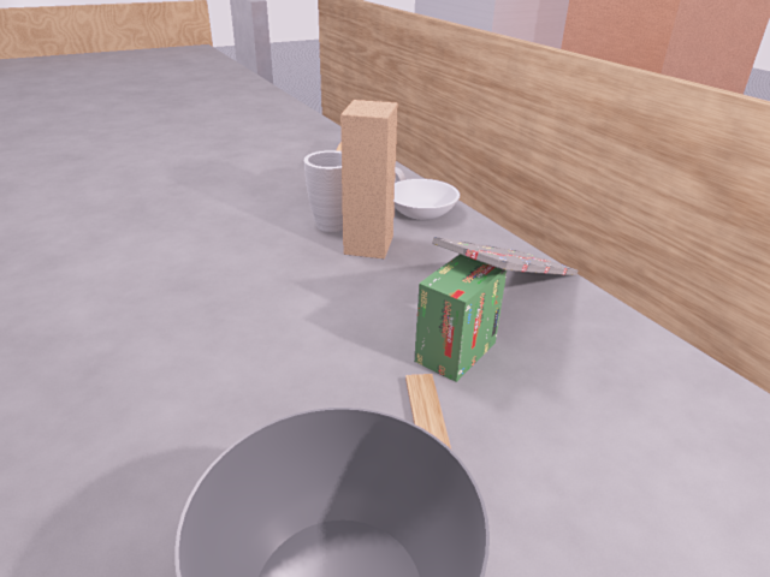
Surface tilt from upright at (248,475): 11 degrees
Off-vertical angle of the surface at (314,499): 38 degrees
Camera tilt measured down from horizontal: 33 degrees
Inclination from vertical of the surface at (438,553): 36 degrees
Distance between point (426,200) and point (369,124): 21.1 cm
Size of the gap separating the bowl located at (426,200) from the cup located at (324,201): 4.8 cm
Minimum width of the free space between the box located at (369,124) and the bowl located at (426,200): 3.2 cm
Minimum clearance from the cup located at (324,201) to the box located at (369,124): 0.5 cm
